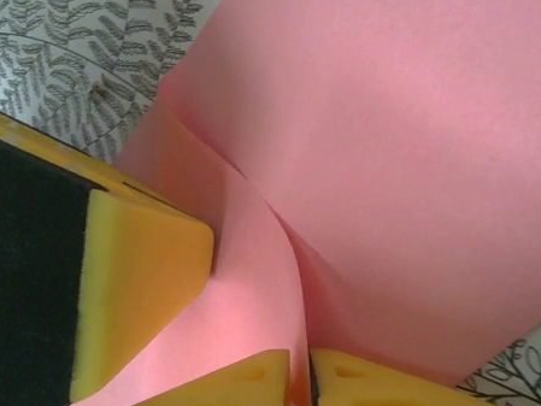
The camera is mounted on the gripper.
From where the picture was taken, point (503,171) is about 3 in away.
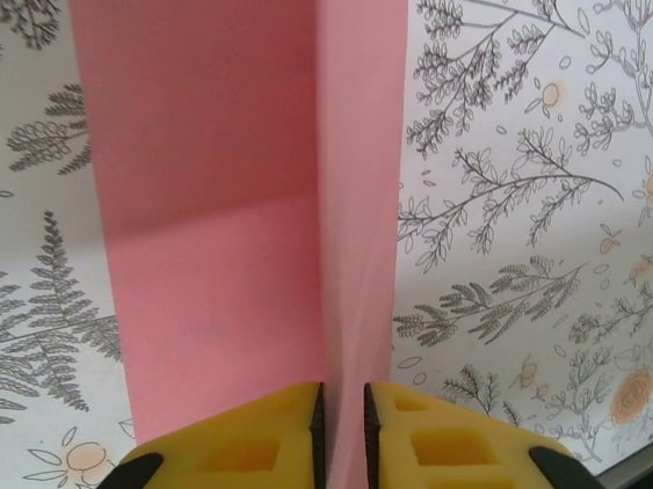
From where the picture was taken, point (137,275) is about 5 in away.
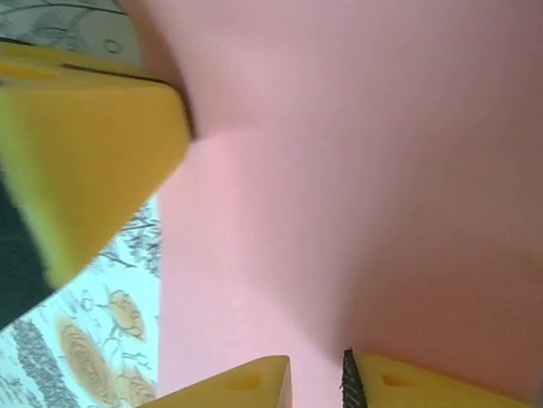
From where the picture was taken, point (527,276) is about 3 in away.
